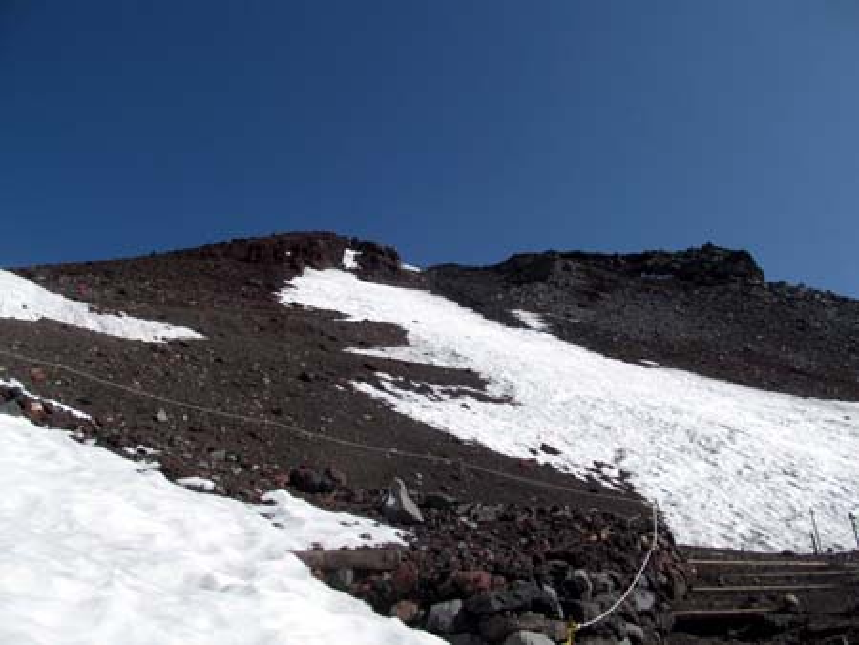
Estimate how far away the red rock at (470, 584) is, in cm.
718.8
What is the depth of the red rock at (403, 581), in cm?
734.8
